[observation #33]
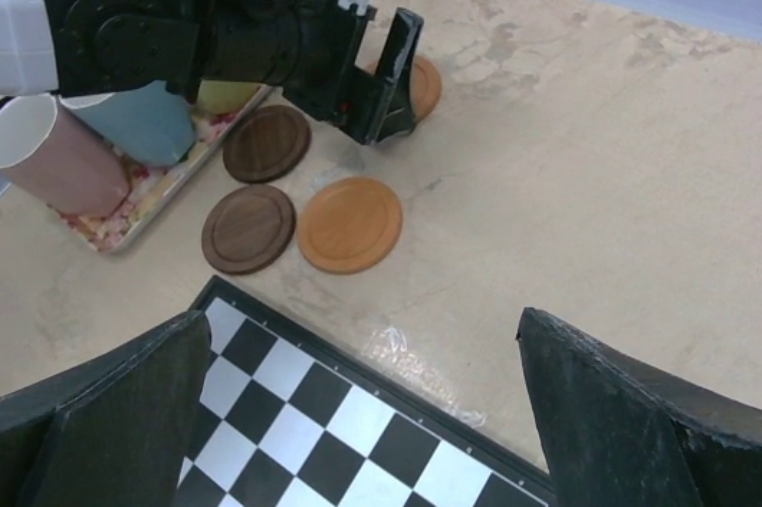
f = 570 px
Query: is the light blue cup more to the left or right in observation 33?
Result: Left.
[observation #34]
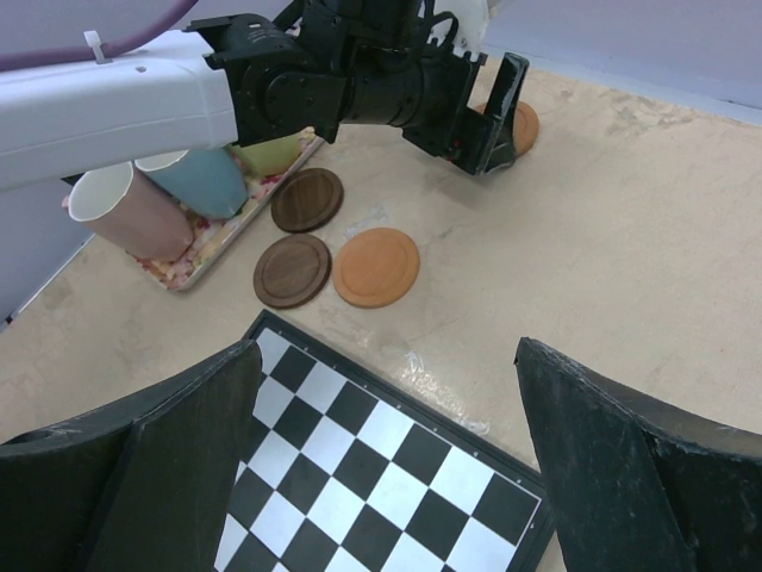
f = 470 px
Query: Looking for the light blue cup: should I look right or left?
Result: Left.
